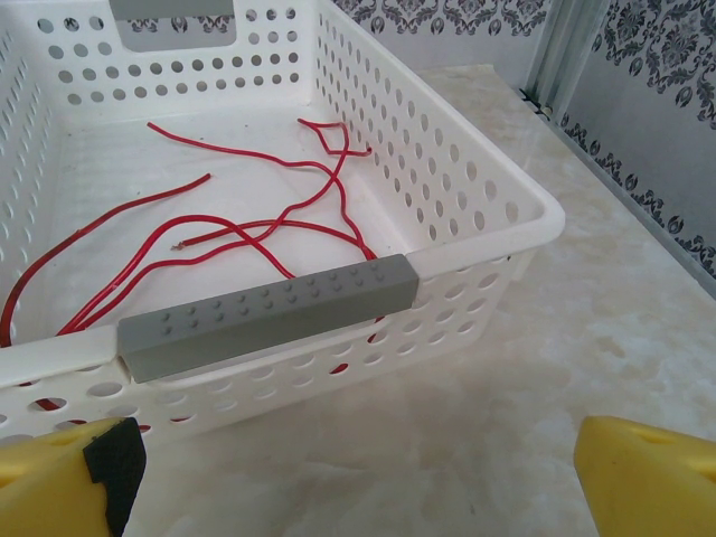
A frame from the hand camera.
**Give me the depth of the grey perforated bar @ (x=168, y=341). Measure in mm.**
Around 105 mm

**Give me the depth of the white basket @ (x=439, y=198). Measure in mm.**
Around 220 mm

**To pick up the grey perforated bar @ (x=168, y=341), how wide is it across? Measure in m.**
Around 0.017 m

